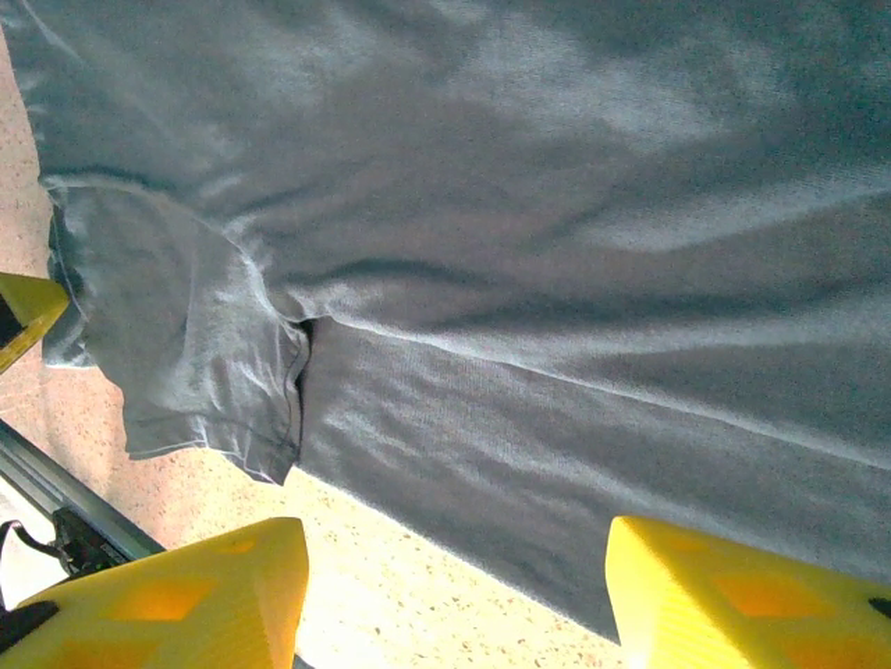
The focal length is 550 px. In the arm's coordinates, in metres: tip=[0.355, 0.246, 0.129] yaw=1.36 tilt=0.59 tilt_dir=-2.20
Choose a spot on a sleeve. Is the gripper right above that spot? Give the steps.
Sleeve: at (183, 363)
Spot straight below the gripper: (627, 371)
Error right in the picture ≈ -0.267 m
Error up in the picture ≈ -0.033 m
Picture right, in the arm's axes = (cos(yaw), sin(yaw)) = (cos(1.36), sin(1.36)) = (0.209, 0.978)
Picture up, in the arm's axes = (-sin(yaw), cos(yaw)) = (-0.978, 0.209)
Move = error right * picture right + error up * picture up = -0.267 * (0.209, 0.978) + (-0.033) * (-0.978, 0.209) = (-0.024, -0.268) m
Target = tip + move = (0.355, 0.246) + (-0.024, -0.268) = (0.331, -0.022) m
Length of the move = sqrt((-0.024)^2 + (-0.268)^2) = 0.269 m
Lined up (within 0.02 m)? 0.269 >= 0.02, so no
